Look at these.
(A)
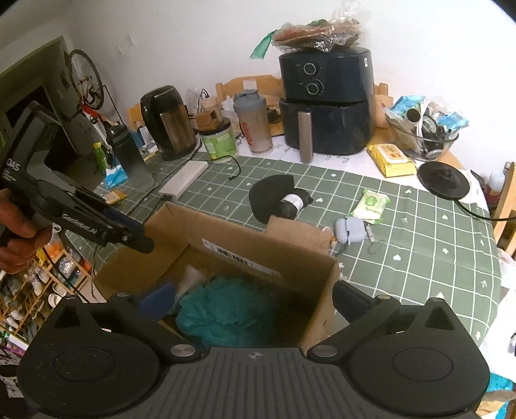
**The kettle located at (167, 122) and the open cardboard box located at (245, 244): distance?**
about 65.5 centimetres

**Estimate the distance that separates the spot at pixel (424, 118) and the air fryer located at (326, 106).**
about 27.6 centimetres

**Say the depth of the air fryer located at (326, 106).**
about 53.1 centimetres

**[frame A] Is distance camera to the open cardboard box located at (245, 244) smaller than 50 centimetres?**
yep

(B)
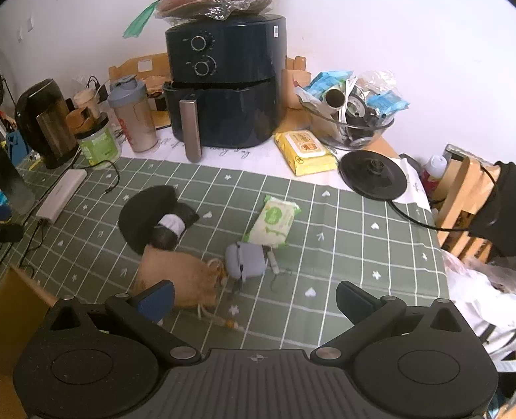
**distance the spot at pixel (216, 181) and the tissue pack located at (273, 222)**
about 16.8 centimetres

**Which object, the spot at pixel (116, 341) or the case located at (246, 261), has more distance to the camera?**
the case located at (246, 261)

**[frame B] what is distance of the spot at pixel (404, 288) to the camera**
about 32.0 centimetres

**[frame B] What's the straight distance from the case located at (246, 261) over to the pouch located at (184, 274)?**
about 9.0 centimetres

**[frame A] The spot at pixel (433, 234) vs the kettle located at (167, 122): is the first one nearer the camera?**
yep

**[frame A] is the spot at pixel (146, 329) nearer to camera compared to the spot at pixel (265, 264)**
yep

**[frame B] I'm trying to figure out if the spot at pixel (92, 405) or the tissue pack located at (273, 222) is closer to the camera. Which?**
the spot at pixel (92, 405)

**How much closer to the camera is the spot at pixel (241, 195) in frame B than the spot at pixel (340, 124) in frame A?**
9.5 centimetres

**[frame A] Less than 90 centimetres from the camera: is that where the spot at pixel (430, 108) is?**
yep

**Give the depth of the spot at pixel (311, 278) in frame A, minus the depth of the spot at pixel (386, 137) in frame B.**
-49.7 centimetres

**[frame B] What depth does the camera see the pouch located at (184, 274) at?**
about 32.7 centimetres

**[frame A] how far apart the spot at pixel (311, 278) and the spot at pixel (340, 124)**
about 45.7 centimetres

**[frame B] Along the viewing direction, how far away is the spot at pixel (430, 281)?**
about 32.3 centimetres

